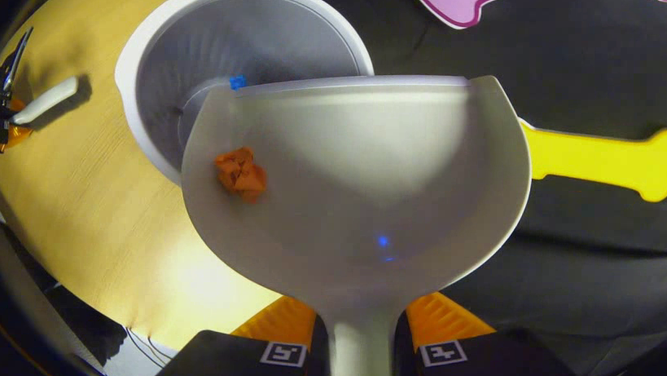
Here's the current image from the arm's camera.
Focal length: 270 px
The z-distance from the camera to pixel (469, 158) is 16.0 cm.
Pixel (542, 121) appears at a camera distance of 24.3 cm.
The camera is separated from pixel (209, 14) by 17.3 cm.
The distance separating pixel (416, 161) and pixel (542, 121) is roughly 23.2 cm.
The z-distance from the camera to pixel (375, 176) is 17.8 cm.
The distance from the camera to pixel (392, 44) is 30.1 cm.
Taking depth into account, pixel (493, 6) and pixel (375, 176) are 22.9 cm apart.
